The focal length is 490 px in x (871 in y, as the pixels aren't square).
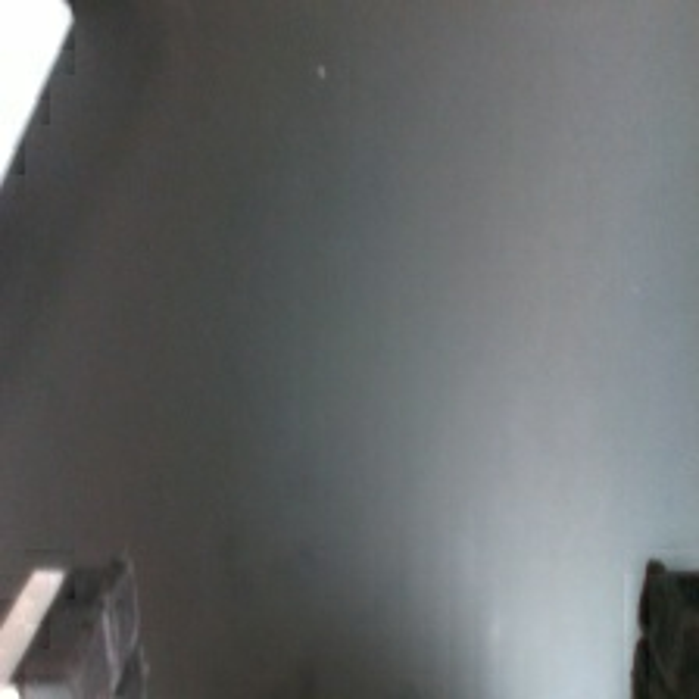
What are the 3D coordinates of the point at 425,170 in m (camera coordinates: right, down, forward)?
(0.028, -0.038, 0.191)

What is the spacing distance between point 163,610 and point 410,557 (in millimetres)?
103

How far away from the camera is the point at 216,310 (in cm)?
19.0

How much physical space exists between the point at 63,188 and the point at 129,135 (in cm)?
2.6

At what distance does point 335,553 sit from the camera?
208mm

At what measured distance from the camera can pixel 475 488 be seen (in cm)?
21.1

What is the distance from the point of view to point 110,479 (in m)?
0.19

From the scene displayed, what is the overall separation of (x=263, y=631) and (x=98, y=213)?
114 mm

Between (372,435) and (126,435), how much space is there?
0.10 meters

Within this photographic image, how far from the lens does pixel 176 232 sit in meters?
0.18

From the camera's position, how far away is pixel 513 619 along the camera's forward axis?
0.724ft

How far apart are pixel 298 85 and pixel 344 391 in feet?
0.23

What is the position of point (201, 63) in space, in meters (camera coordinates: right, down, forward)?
(-0.055, -0.057, 0.178)

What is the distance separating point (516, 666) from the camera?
22.4 centimetres

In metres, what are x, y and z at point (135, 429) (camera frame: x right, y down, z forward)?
(-0.085, 0.019, 0.193)

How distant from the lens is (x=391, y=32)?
18.3 cm

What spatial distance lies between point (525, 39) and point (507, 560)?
0.12 m

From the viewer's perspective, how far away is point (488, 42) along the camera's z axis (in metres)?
0.19
